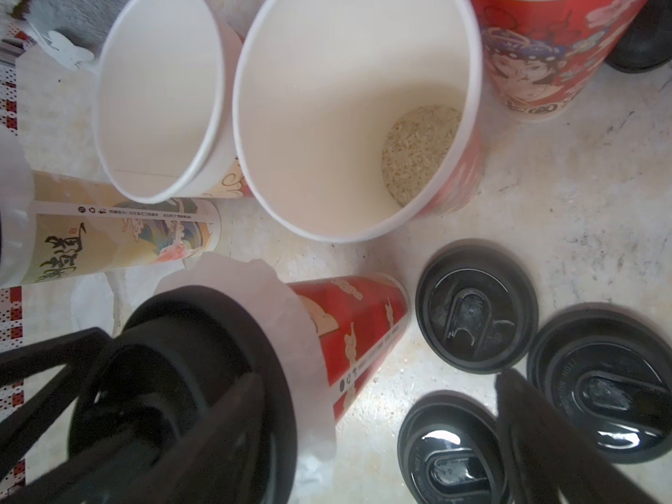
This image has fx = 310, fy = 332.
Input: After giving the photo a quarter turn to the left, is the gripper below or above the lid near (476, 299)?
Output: Below
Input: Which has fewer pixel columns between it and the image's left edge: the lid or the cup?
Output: The cup
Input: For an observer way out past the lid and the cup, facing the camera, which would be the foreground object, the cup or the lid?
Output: The lid
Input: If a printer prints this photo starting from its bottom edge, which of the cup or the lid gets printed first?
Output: The lid
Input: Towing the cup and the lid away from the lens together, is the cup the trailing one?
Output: Yes
